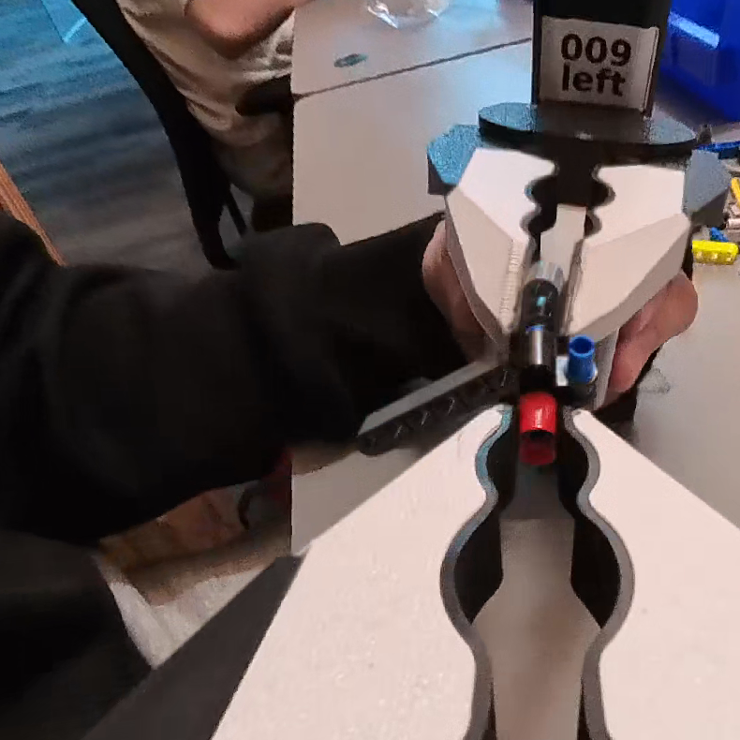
How far away from the viewer does pixel (174,711) sit in cm? Tell me briefly. From the lens, pixel (174,711) is about 7.6 cm away.
Please compute the straight-line distance between pixel (174,711) and pixel (98,50). Report lengths in cm. Tell me briefly. Straight-line distance, pixel (174,711) to pixel (98,50): 525.7 cm.
For this image, is the camera closer to pixel (482,547) or not, when compared with pixel (136,133)? Answer yes or no. yes
Pixel (703,324) to pixel (65,285), how far in cm? Tell me briefly. Measured point to point, pixel (703,324) and pixel (65,285) are 28.8 cm apart.
Okay, how far behind pixel (470,692) does pixel (98,50) sit in cm? Tell me briefly. The front-to-back separation from pixel (470,692) back to pixel (98,50) is 478.6 cm.
